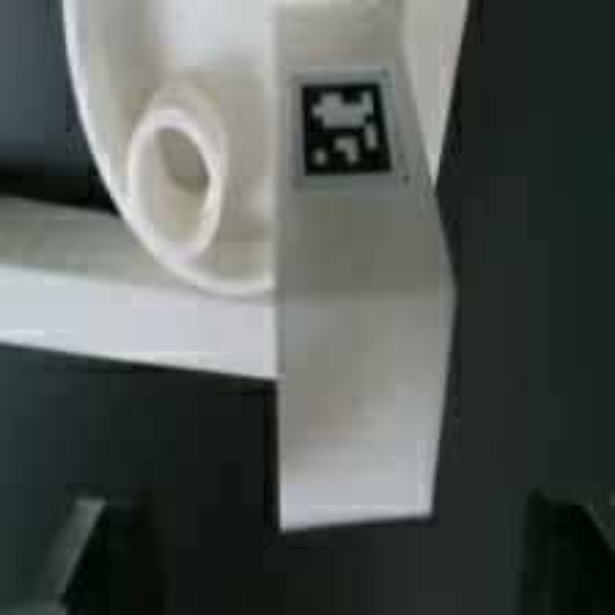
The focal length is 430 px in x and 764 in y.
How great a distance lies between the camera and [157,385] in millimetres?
218

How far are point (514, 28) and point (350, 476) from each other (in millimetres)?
132

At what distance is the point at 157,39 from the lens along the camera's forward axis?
0.164m

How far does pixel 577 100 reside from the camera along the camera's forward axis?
18.4cm

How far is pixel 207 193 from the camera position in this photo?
0.598ft

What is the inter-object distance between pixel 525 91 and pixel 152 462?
207 millimetres

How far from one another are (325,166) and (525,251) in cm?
14.2

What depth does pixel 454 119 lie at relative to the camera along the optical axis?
0.601ft

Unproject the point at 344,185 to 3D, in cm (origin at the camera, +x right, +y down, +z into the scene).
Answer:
(0.8, -1.5, 9.9)

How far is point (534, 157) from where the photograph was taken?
0.191 meters

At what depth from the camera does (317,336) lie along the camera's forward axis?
8.8cm

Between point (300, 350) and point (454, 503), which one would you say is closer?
point (300, 350)

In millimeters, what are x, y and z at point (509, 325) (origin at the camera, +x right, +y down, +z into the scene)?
(99, 6, 218)

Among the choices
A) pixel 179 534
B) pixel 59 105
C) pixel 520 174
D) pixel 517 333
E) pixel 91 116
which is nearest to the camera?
pixel 91 116

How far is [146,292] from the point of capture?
0.171 m

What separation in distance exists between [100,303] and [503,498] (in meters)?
0.224

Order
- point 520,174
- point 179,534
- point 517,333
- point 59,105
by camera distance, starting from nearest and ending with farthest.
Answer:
1. point 59,105
2. point 520,174
3. point 517,333
4. point 179,534

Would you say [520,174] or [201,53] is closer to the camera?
[201,53]

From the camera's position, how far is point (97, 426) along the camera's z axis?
0.731 ft

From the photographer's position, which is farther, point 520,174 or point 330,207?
point 520,174

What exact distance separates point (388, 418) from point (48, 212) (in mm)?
159

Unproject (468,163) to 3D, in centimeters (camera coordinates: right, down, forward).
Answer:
(6.8, -3.4, 19.0)

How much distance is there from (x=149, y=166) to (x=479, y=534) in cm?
22.1
